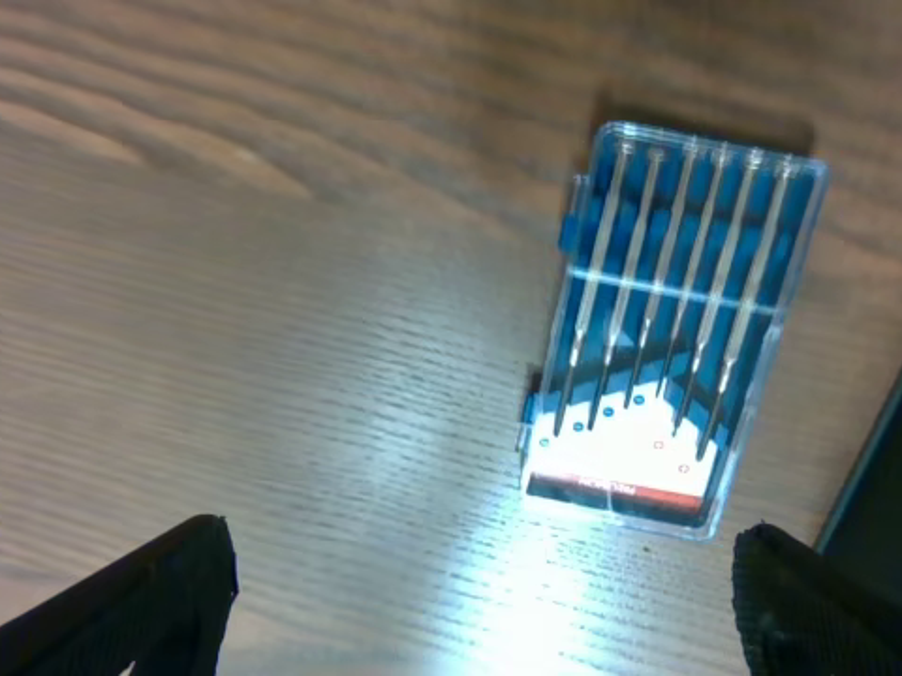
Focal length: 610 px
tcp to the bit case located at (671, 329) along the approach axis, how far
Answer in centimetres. 11.2 cm more.
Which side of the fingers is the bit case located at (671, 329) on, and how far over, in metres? I'd say 0.061 m to the right.
